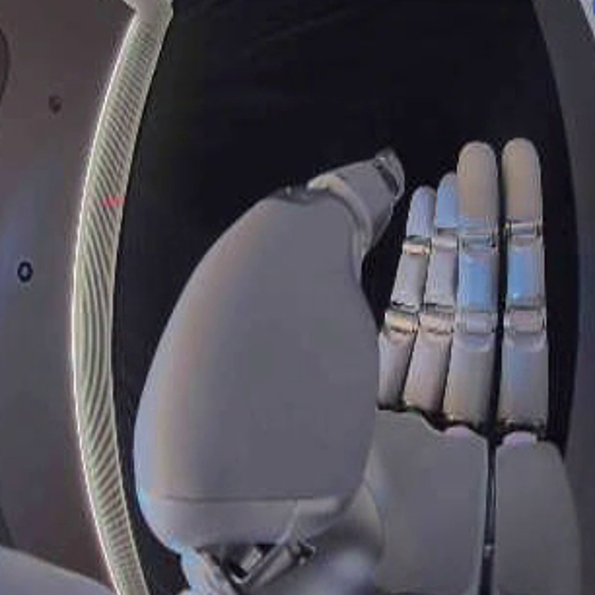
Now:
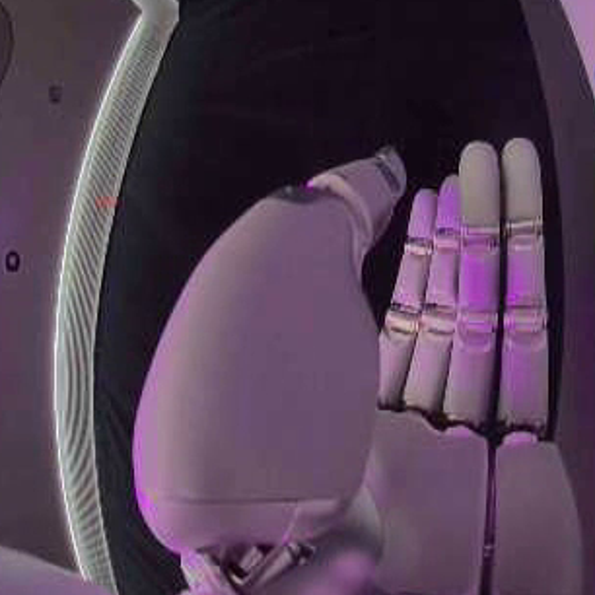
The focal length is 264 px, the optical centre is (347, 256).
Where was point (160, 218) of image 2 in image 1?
[168, 211]
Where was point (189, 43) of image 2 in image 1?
[185, 37]
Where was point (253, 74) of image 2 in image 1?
[252, 58]
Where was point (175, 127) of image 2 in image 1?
[178, 120]
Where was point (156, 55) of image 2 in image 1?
[153, 52]
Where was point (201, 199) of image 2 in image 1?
[208, 186]
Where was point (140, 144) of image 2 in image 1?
[144, 142]
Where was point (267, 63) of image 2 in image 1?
[265, 45]
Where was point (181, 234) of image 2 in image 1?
[191, 223]
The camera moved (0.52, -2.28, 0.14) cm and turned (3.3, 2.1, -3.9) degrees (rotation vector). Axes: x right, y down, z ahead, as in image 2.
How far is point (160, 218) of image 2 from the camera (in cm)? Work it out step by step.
In image 1: (168, 211)
Lens distortion: too large to triangulate
Estimated depth: about 96.2 cm
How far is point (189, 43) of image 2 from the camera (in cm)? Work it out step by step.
In image 1: (185, 37)
Lens distortion: too large to triangulate
Estimated depth: about 109.4 cm
